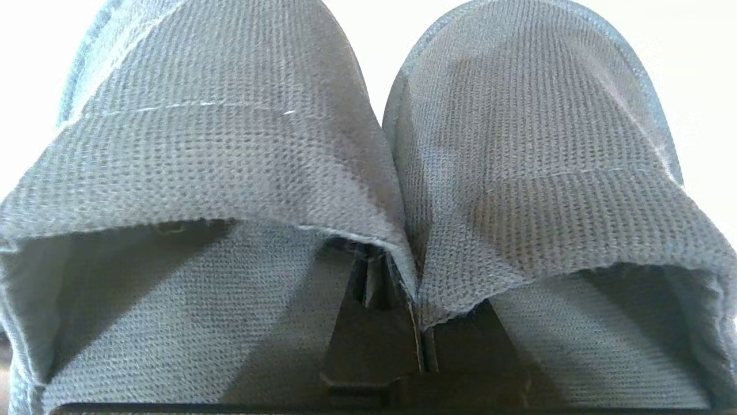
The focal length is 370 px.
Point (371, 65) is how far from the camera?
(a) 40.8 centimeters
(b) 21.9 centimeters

(a)

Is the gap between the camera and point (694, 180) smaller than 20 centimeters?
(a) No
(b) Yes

(a)

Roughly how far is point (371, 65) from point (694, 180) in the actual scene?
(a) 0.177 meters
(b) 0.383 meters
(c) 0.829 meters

(b)

